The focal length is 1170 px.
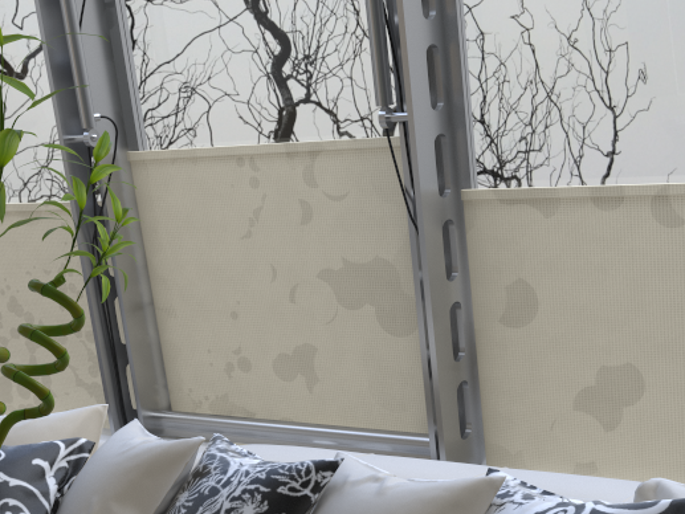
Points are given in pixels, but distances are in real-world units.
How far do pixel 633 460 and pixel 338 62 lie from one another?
176 cm

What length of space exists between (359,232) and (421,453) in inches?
33.7

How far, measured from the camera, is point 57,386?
5364 millimetres

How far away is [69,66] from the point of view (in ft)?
15.4

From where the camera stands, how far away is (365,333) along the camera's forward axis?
4.46 metres

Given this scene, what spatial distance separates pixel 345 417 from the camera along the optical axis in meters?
4.60

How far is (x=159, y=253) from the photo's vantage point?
4863 millimetres

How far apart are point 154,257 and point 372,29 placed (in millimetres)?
1512

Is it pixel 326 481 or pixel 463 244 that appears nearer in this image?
pixel 326 481

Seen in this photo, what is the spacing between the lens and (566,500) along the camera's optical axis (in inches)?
104

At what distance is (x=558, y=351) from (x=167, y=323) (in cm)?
172

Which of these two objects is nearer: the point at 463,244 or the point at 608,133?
the point at 608,133

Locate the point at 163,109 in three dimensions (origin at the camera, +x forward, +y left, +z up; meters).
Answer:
(4.76, 0.72, 0.59)

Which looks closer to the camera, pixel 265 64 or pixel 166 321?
pixel 265 64

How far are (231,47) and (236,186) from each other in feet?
1.72

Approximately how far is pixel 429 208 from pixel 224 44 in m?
1.13

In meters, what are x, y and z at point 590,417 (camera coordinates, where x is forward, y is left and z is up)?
(4.08, -0.86, -0.56)

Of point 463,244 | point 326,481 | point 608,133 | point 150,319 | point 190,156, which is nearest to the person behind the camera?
point 326,481

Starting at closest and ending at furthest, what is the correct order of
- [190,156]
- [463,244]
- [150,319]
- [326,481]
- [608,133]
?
1. [326,481]
2. [608,133]
3. [463,244]
4. [190,156]
5. [150,319]

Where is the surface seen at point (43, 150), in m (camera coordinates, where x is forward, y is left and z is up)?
(5.14, 1.30, 0.46)

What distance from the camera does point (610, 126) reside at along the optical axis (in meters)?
3.88

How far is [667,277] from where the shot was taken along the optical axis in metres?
3.83

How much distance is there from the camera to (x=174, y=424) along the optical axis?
493cm
